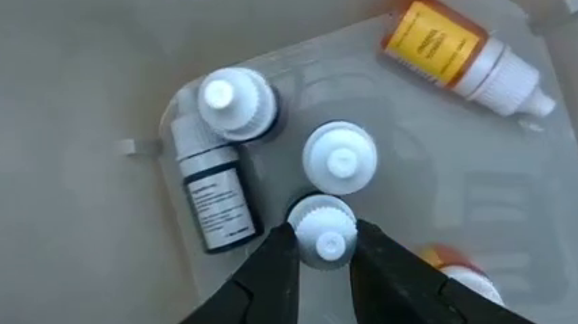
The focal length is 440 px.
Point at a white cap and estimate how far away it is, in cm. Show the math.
Location: (339, 153)
Edges: (303, 157), (376, 157)
Size in the image = 376 - 303 = 73 px
Real size ~ 1.7 cm
Distance from the camera = focal length * real size / size in the image = 440 * 1.7 / 73 = 10.2 cm
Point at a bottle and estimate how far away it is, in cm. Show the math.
Location: (436, 41)
Edges: (398, 19), (550, 111)
Size in the image = sqrt((550 - 398)**2 + (111 - 19)**2) = 178 px
Real size ~ 4.8 cm
Distance from the camera = focal length * real size / size in the image = 440 * 4.8 / 178 = 11.9 cm
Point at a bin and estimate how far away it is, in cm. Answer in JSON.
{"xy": [56, 52], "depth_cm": 8.5}
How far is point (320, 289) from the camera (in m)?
0.134
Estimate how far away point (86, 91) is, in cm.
9.9
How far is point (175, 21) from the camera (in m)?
0.098
